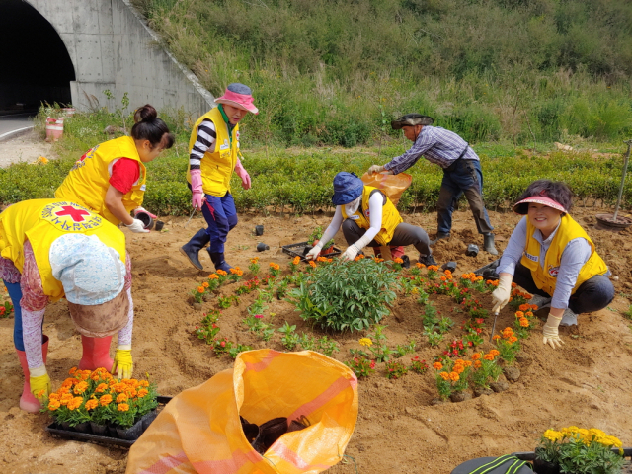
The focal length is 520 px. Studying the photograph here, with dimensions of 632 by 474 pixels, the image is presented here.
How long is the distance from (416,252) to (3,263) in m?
4.22

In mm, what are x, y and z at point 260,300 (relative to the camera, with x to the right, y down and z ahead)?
(-463, 528, 4328)

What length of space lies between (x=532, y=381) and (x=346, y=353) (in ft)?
4.14

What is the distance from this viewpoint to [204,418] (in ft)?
7.10

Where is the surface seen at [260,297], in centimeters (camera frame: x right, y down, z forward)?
(-47, 52, 444)

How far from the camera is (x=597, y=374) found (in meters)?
3.50

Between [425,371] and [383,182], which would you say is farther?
[383,182]

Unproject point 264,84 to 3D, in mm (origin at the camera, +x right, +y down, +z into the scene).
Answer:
(-1310, -3855, 13188)

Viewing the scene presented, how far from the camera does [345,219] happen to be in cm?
513

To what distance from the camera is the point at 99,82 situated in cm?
1559

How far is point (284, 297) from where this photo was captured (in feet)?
14.9

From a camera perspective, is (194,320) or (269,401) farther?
(194,320)

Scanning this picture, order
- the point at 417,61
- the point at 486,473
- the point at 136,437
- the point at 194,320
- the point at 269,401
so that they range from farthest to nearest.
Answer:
1. the point at 417,61
2. the point at 194,320
3. the point at 136,437
4. the point at 269,401
5. the point at 486,473

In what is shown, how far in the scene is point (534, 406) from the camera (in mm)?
3158

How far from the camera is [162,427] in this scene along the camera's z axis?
2.25 meters

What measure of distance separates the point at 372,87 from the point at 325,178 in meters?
7.85

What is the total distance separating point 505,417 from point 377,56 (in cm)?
1502

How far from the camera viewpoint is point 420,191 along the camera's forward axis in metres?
7.20

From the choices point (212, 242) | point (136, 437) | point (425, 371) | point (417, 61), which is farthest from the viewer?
point (417, 61)

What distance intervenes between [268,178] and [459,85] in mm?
10187

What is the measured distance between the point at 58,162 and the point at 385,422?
7.49 metres

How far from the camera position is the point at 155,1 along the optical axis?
14.7m

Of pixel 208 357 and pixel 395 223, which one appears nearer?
pixel 208 357
